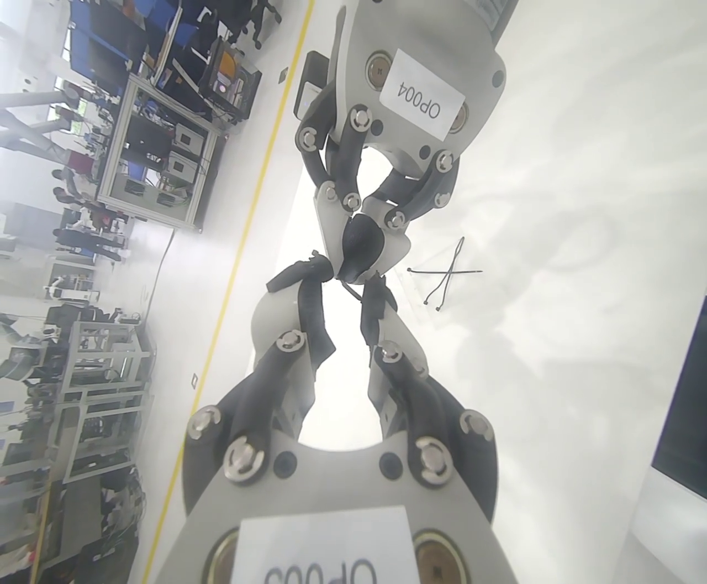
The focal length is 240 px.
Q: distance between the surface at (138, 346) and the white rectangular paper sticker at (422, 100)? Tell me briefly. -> It's about 14.5 feet.
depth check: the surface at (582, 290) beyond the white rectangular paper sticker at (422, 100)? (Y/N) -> Y
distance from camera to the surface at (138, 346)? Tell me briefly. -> Somewhere near 11.2 feet.
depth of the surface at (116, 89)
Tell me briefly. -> About 7.8 feet.
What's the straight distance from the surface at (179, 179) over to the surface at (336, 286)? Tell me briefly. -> It's about 10.5 feet.
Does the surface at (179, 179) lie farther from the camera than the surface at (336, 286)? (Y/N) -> Y
